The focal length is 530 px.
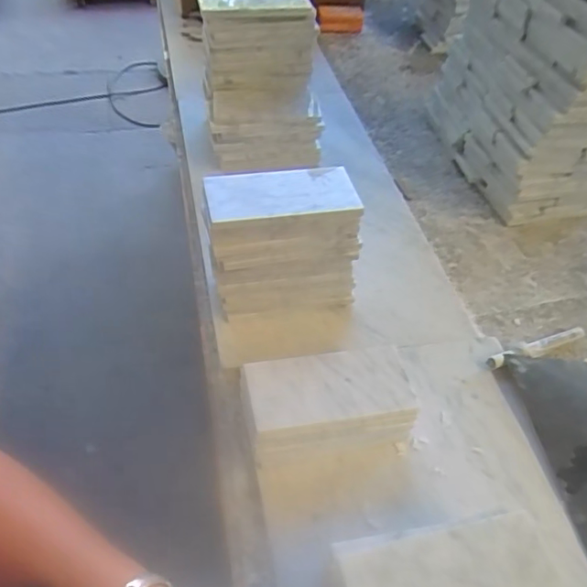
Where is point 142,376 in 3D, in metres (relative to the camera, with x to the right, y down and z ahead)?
(-0.425, 0.241, 1.470)

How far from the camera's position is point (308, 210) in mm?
546

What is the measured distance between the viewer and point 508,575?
356 millimetres

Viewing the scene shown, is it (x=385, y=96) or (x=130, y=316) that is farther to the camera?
(x=130, y=316)

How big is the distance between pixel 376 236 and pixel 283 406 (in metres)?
0.343

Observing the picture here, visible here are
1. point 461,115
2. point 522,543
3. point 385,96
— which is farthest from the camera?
point 385,96

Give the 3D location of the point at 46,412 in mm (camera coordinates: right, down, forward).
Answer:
(-650, 317, 1355)

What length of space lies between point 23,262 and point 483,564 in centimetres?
171.0

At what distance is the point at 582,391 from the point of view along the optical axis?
21.81 inches

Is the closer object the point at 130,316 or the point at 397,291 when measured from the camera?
the point at 397,291

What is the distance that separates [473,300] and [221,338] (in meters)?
0.321

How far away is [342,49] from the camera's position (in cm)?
112.2

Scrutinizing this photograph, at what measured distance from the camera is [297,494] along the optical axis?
0.467 m

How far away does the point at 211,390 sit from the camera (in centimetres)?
56.7

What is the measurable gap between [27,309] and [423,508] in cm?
144.1

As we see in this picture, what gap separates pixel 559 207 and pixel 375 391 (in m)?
0.477

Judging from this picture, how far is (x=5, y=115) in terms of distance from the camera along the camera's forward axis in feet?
6.138

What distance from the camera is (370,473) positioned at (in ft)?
1.605

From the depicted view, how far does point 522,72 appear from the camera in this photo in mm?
767

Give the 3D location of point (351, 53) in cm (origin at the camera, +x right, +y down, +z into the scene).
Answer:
(11.0, -45.6, 112.6)

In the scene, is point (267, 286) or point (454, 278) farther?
point (454, 278)

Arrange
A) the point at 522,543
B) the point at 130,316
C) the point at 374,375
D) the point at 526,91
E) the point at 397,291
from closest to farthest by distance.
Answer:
the point at 522,543
the point at 374,375
the point at 397,291
the point at 526,91
the point at 130,316

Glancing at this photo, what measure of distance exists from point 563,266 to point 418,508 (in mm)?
433
